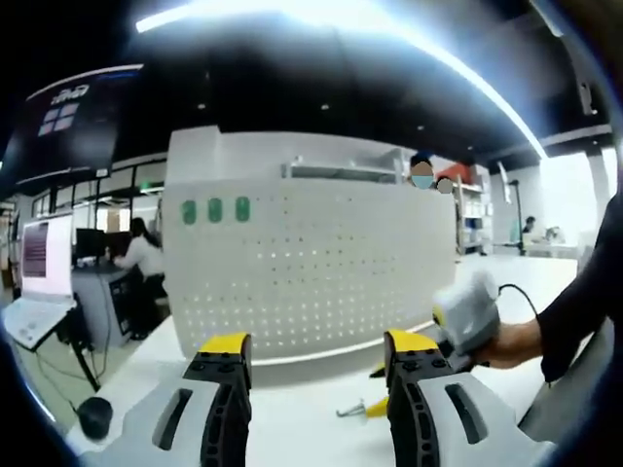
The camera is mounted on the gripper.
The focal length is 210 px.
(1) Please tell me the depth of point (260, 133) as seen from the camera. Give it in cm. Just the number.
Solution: 267.8
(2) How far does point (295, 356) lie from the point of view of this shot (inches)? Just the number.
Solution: 15.0
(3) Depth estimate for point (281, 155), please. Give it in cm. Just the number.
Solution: 276.2
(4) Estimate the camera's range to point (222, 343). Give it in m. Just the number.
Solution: 0.083
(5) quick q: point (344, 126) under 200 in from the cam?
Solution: Yes.
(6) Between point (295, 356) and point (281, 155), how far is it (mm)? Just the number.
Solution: 2807
